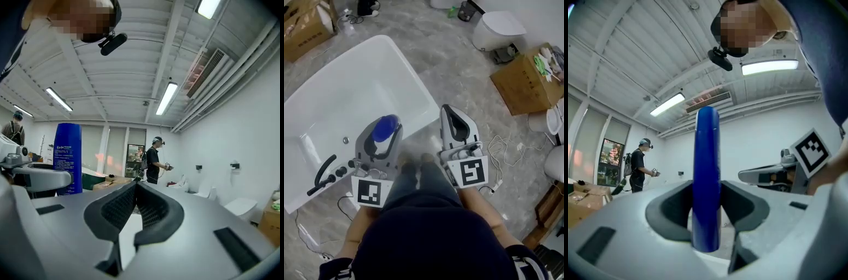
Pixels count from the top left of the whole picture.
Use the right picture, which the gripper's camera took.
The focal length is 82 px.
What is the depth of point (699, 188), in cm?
7.4
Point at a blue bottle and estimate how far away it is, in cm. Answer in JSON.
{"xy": [706, 180], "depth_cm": 7.3}
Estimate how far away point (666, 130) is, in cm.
292.2
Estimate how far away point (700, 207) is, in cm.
7.1
